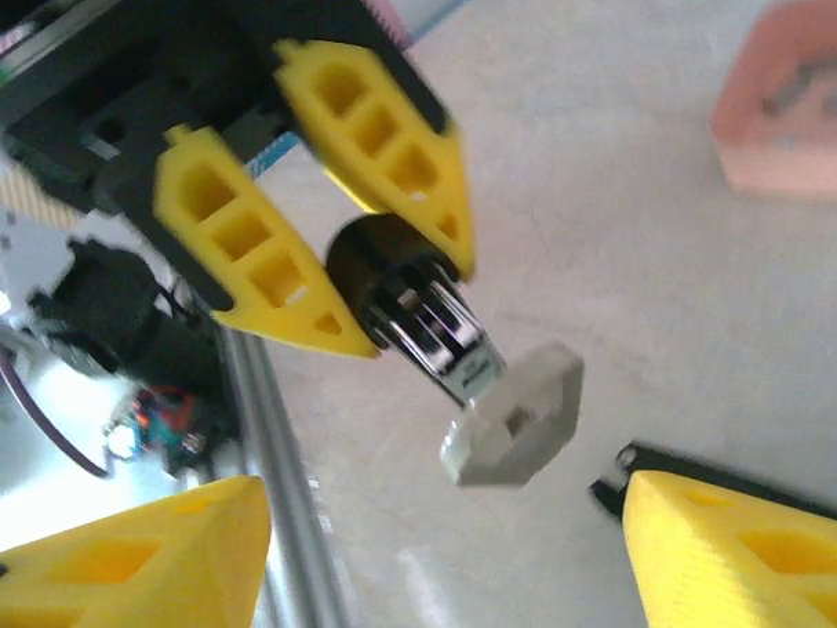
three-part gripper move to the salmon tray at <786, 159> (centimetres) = right: 18.0 / up: 1.4 / forward: 21.5
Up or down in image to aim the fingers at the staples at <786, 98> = up
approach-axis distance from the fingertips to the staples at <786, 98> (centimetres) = 29.2
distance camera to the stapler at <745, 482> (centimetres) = 22.1
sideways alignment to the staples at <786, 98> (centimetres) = right: 21.9
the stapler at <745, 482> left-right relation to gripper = right
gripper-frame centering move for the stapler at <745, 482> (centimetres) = right: 12.6 / down: 9.3
